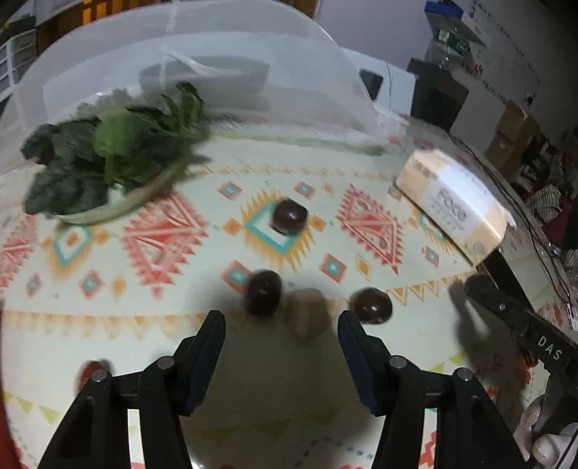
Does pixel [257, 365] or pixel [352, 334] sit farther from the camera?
Pixel [257, 365].
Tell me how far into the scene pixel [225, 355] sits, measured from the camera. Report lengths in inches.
The camera is 5 in from pixel [225, 355].
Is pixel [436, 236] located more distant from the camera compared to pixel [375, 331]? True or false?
True.
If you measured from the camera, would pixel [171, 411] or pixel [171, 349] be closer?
Pixel [171, 411] sits closer.
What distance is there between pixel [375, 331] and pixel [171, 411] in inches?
I'd say 6 in.
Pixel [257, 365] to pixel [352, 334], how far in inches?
3 in or so.
